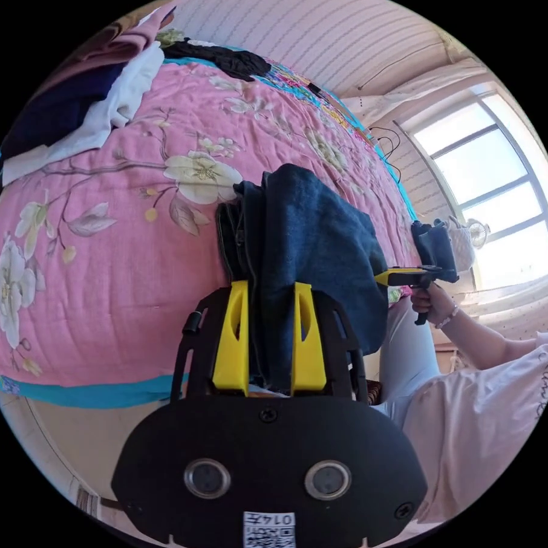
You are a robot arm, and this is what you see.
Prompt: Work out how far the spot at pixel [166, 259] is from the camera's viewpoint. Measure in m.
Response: 0.150 metres

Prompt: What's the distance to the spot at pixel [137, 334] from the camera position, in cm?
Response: 12.4 centimetres

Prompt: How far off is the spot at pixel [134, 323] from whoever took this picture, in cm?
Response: 12.4 centimetres

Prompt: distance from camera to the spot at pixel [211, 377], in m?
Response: 0.060 metres

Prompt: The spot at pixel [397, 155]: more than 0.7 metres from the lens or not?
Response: Yes

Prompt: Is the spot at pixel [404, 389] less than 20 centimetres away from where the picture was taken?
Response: No

